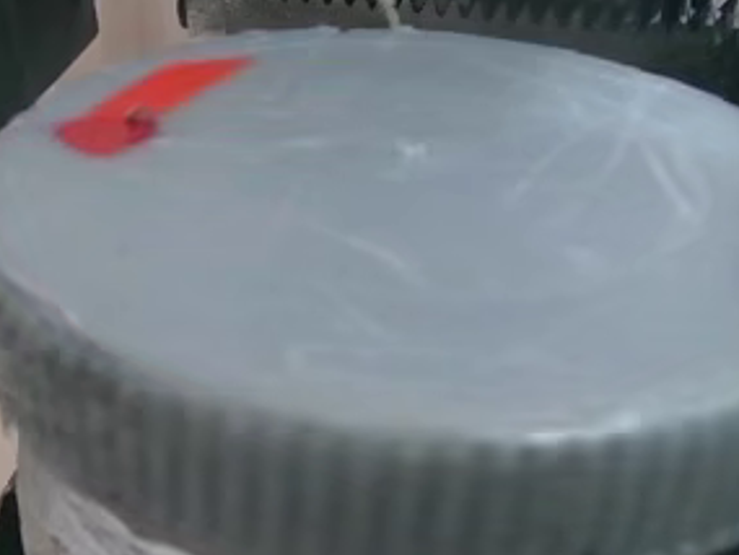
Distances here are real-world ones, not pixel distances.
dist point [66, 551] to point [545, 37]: 7 centimeters
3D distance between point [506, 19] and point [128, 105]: 5 centimeters
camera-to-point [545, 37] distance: 11 centimeters
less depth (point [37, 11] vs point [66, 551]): Point [66, 551]
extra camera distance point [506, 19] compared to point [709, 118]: 4 centimeters
